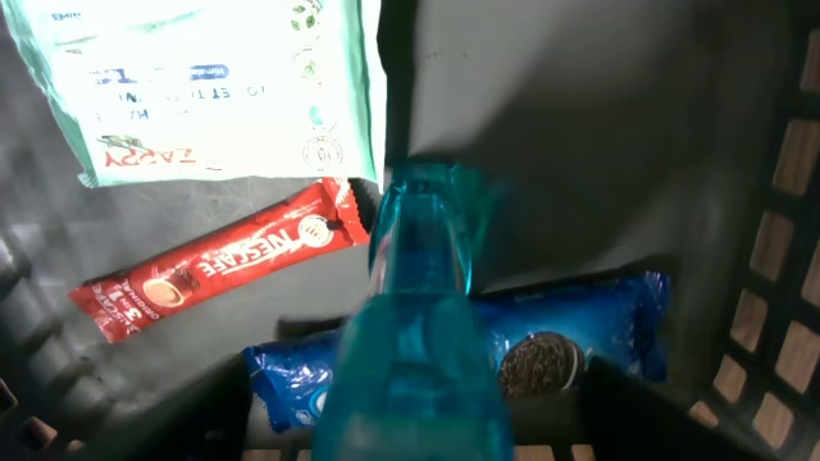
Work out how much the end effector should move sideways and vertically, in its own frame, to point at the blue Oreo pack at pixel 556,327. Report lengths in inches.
Move 2.5 in right and 1.8 in down.
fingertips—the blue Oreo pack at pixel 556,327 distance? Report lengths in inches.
4.3 in away.
